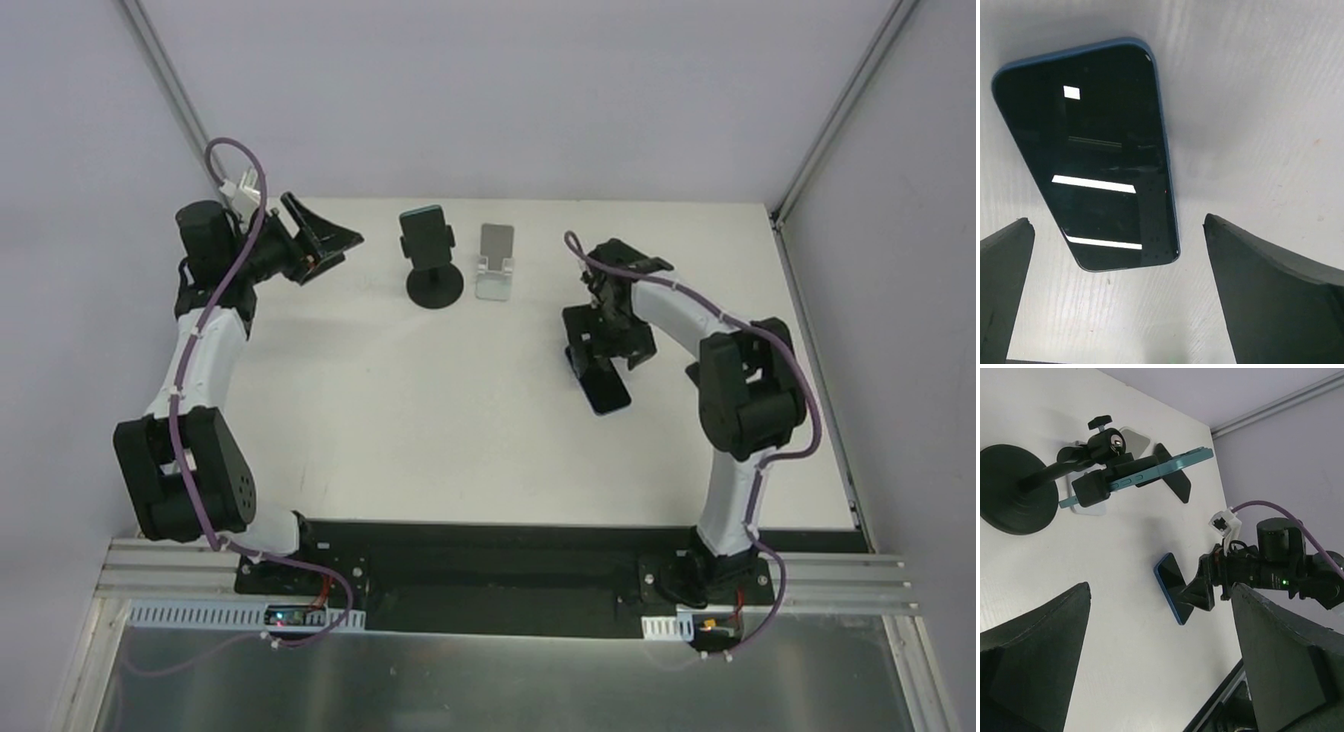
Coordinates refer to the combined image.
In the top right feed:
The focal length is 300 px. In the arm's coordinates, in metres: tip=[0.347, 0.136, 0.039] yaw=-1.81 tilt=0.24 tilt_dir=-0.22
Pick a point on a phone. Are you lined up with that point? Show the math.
Phone: pixel (1086, 152)
Going straight down, the gripper lands at: (1118, 195)
Error right in the image ≈ -0.016 m
Error up in the image ≈ 0.029 m
Image right, in the arm's axes = (cos(yaw), sin(yaw)) = (cos(-1.81), sin(-1.81)) = (-0.237, -0.972)
Image up, in the arm's axes = (-sin(yaw), cos(yaw)) = (0.972, -0.237)
Move = error right * image right + error up * image up = -0.016 * (-0.237, -0.972) + 0.029 * (0.972, -0.237) = (0.032, 0.009) m
Target = tip + move = (0.347, 0.136) + (0.032, 0.009) = (0.379, 0.145) m
Distance to move = sqrt(0.032^2 + 0.009^2) = 0.033 m
Lined up (within 0.02 m)? 0.033 >= 0.02, so no
